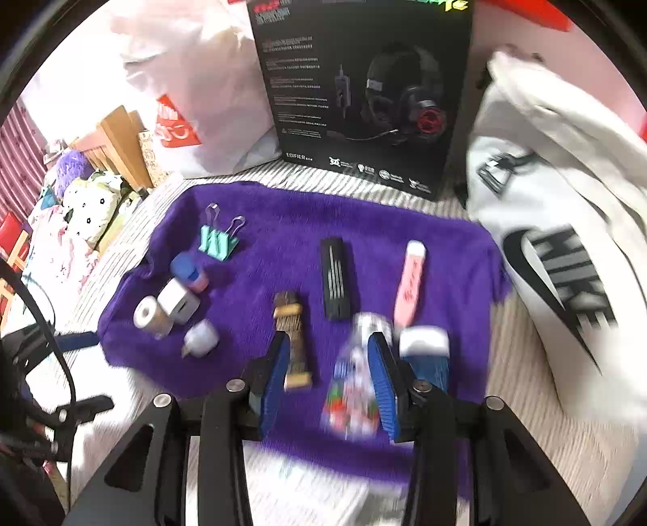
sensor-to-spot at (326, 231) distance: 9.5 in.
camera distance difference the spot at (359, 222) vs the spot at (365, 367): 3.2 in.
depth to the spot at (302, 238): 9.6 in.
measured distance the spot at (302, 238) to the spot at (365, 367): 5.7 in.
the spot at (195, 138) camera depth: 9.0 in.
